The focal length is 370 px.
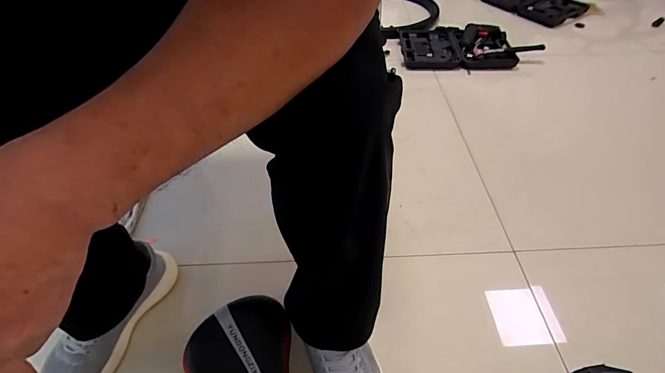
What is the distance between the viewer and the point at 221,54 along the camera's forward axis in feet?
0.647

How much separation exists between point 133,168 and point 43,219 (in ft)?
0.150

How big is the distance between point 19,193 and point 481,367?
770mm

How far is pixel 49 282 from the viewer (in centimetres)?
19.8

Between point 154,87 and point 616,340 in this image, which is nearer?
point 154,87

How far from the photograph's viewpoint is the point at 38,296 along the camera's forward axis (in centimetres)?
19.6

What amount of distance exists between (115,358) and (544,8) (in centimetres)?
186.8

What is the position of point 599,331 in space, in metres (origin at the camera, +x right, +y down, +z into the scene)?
(0.574, 0.311, 0.795)

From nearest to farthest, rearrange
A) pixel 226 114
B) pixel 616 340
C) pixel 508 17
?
pixel 226 114, pixel 616 340, pixel 508 17

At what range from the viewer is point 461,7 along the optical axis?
170.9 centimetres

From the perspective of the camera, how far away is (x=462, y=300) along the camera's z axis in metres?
0.784

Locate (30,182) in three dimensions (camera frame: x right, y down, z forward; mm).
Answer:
(-141, -2, 172)

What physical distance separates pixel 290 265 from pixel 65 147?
2.410 feet

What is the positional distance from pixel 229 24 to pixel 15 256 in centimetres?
15.5

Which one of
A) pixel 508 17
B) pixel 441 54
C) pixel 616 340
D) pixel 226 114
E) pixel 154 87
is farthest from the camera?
pixel 508 17

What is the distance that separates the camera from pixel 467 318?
0.759m

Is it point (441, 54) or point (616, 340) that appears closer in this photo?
point (616, 340)

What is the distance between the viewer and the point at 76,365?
1.829 feet

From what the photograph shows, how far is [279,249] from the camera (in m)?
0.907

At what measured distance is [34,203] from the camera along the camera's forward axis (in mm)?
173

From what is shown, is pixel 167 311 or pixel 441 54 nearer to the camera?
pixel 167 311

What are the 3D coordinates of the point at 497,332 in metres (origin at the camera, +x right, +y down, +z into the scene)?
(0.320, 0.284, 0.719)
